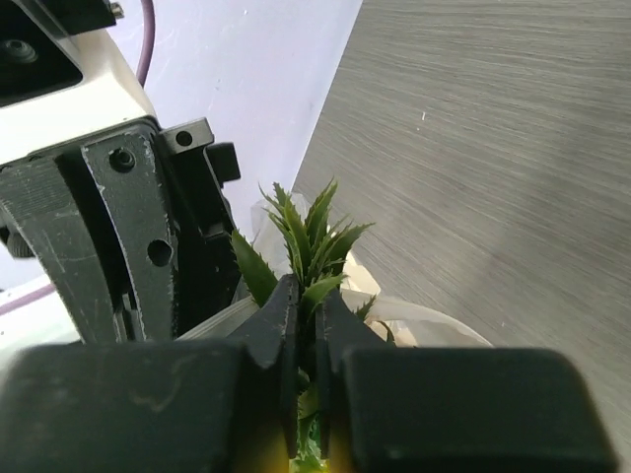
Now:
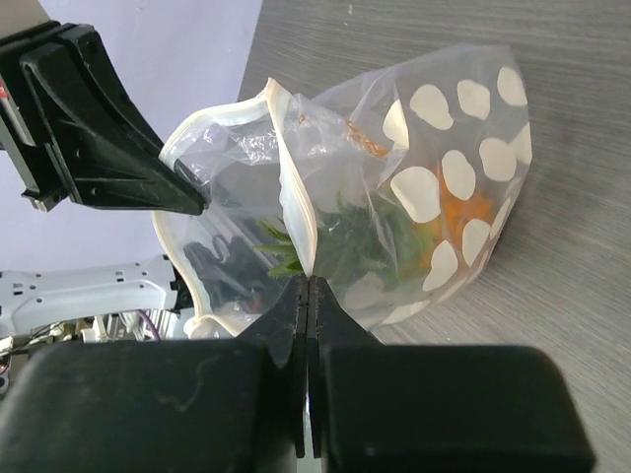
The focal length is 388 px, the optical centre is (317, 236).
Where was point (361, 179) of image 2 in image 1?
hidden
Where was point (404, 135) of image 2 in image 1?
hidden
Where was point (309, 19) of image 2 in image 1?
[379, 114]
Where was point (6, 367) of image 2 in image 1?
hidden
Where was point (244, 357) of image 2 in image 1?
on the gripper
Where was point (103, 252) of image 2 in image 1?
hidden
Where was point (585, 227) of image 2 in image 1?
out of view
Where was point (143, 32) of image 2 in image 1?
[217, 108]
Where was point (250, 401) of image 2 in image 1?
on the gripper
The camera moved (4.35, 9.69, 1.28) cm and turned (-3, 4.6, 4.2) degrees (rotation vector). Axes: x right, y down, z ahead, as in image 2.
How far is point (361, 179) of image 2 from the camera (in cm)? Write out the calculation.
In image 1: hidden, so can't triangulate
Depth by eye ≈ 17.5 cm
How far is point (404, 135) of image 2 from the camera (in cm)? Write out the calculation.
In image 1: hidden, so can't triangulate
Depth by eye ≈ 19.5 cm
